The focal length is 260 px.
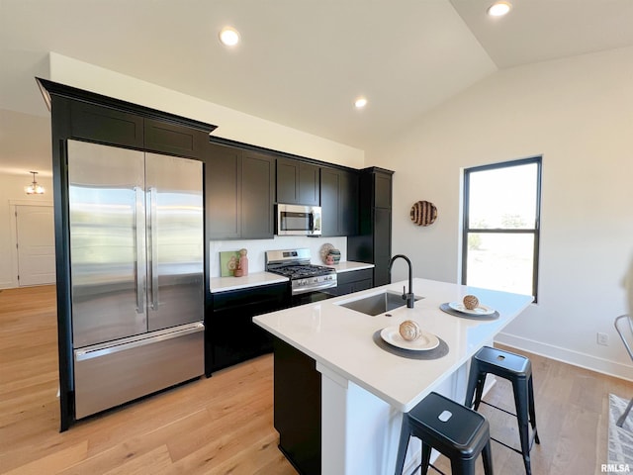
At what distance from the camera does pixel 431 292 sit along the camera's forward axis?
224 centimetres

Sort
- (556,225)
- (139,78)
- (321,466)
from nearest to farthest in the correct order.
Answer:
(321,466) → (139,78) → (556,225)

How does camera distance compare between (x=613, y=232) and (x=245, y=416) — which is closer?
(x=245, y=416)

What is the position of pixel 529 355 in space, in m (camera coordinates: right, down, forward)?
(2.45, 1.36, 2.99)

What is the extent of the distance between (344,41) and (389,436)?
10.2 ft

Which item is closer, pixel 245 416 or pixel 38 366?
pixel 245 416

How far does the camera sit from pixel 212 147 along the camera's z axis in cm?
267

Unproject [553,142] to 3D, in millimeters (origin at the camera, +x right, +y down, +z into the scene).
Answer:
(2629, -1048, 2891)

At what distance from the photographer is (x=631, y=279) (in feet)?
8.23

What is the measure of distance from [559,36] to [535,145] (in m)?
1.03

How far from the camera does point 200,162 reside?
2.39 meters

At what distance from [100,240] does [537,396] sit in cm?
380

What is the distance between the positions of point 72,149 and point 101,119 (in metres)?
0.30

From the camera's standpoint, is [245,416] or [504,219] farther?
[504,219]

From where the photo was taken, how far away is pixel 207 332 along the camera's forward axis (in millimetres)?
2479

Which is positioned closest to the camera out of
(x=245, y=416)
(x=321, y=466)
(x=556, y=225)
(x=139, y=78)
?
(x=321, y=466)

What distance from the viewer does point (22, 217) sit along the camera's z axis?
614cm

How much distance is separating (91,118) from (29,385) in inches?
98.5

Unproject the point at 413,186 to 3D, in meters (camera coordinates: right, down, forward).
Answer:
(1.53, -0.80, 4.10)

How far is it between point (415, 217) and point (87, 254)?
3880 mm

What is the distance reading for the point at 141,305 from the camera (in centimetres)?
211

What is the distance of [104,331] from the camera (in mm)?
1968

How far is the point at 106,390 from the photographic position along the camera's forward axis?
1.99 metres
